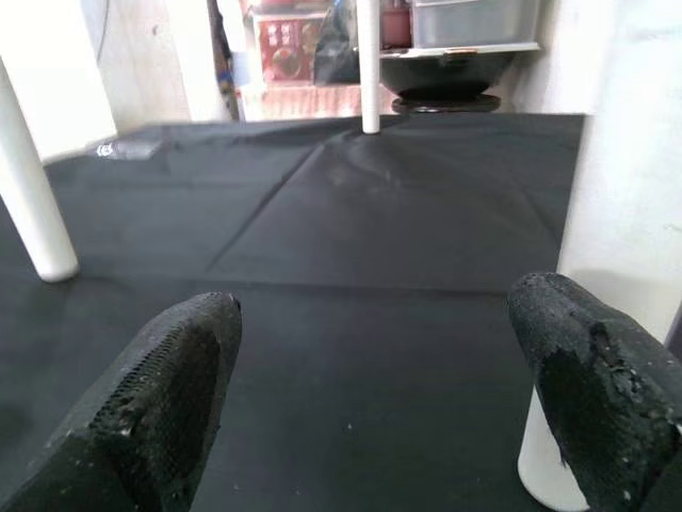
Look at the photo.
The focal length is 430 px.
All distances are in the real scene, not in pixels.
Measured point to point, the point at (665, 153) and the point at (373, 18) are 66.6 cm apart.
Measured from the camera, the point at (373, 18) is 67.5 cm away.
From the point at (276, 292) to the point at (90, 270) it is 15.3 cm.
The camera sees the point at (584, 280) at a depth of 12.3 cm.
In camera coordinates, the point at (485, 52) has a depth of 93.4 cm.
